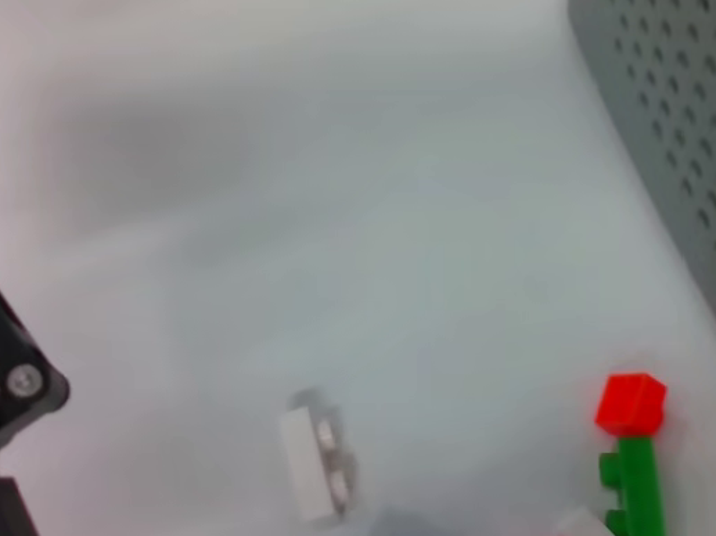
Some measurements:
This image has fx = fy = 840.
What's the red cube at (630, 409)'s width? I'd say 1.7 cm.
What size is the white block at (308, 468) along its longest edge? About 3.3 cm.
